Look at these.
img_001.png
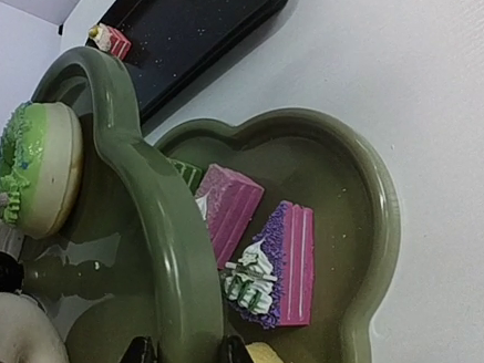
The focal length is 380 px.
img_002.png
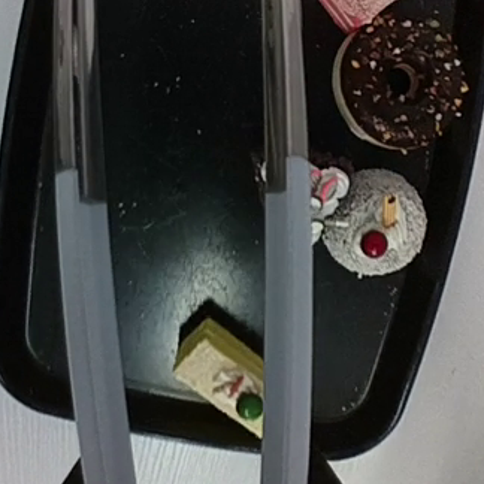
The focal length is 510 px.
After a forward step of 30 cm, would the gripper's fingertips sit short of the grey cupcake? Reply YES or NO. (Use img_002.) NO
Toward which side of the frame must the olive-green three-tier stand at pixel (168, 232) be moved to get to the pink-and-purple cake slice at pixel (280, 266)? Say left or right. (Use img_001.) Right
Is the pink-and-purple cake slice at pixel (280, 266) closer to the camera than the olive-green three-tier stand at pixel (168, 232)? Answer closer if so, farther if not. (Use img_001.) Farther
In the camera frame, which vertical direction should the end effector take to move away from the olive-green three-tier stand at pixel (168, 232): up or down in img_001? Down
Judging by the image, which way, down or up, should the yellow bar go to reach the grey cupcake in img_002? Up
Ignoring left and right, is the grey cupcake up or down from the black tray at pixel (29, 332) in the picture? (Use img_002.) Up
